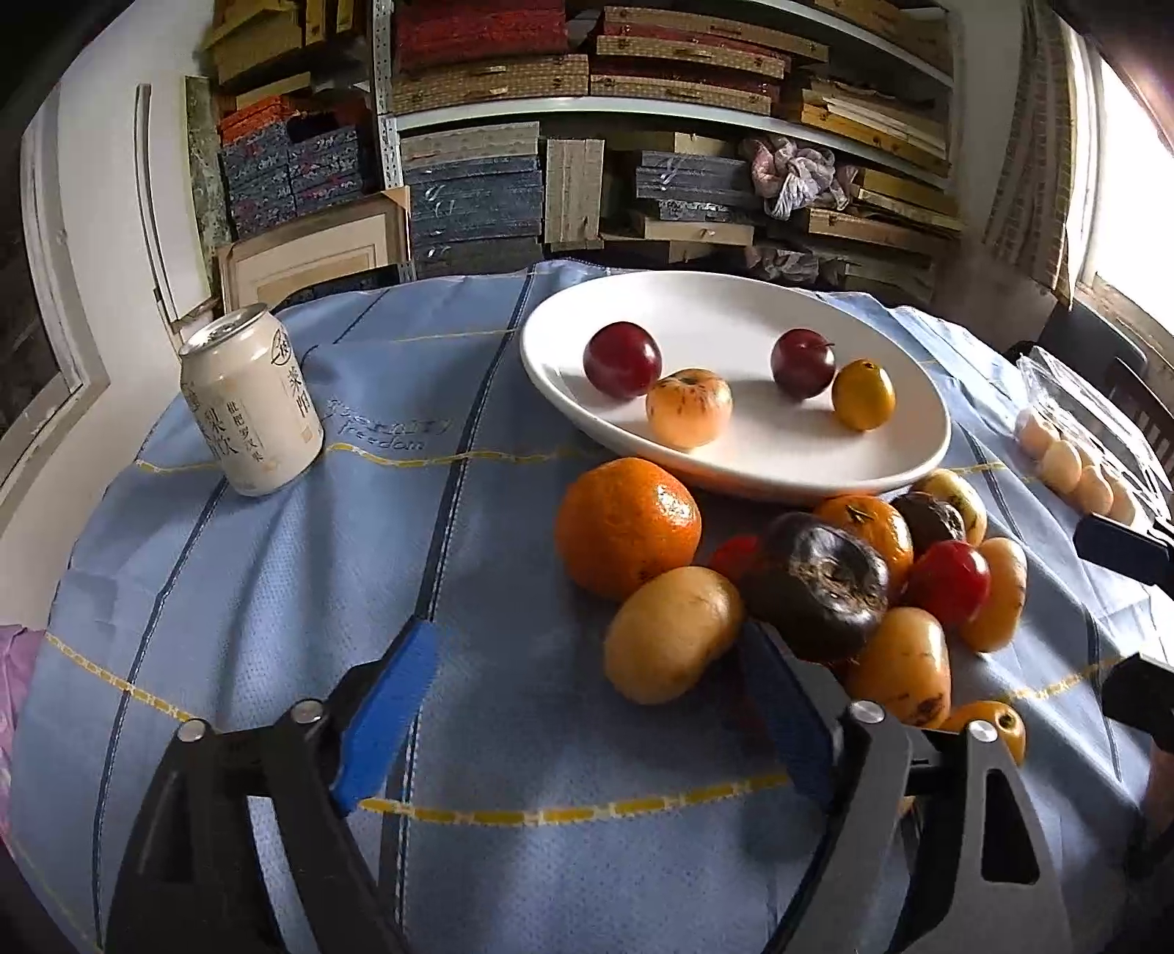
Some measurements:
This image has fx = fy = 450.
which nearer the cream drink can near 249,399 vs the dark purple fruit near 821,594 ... the dark purple fruit
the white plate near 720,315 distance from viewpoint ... 0.318m
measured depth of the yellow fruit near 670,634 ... 0.106m
